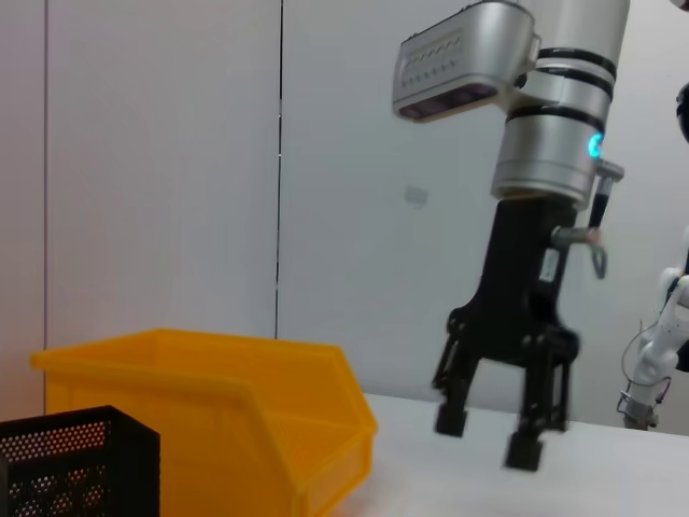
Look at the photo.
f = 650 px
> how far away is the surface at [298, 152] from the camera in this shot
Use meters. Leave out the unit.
0.901
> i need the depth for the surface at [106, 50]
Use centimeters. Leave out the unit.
61.1
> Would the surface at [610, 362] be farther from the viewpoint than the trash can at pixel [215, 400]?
Yes.
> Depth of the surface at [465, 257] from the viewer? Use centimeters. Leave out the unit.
82.6
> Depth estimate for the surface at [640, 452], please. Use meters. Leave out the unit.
0.657
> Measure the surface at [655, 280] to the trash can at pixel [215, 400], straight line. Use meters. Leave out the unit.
2.128
